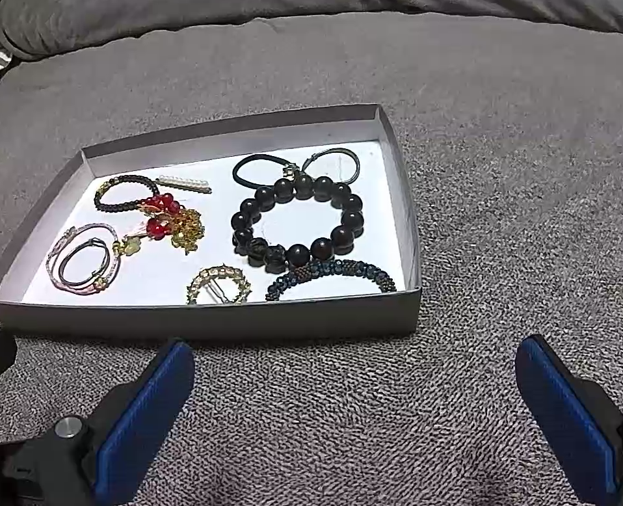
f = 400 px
<question>What distance is there between pixel [537, 448] and pixel [622, 303] in cm? Digits only.</question>
<answer>10.7</answer>
<question>Report the depth value at pixel [123, 297]. In cm, please. Digits only.</question>
<answer>24.5</answer>
<question>Judging from the image, how far is pixel [482, 422] from pixel [305, 101] in cm? Digits only.</question>
<answer>34.8</answer>
<question>So how far away from us is pixel [305, 101] in this picture in cm? Digits only.</question>
<answer>39.8</answer>
<question>Distance from pixel [226, 365] to pixel [451, 10] in cm? Digits only.</question>
<answer>69.7</answer>
<question>Pixel [537, 448] and pixel [622, 303]: which is further from the camera?</question>
<answer>pixel [622, 303]</answer>
<question>In this image, which is closer: pixel [226, 365] or pixel [482, 422]?</question>
<answer>pixel [482, 422]</answer>
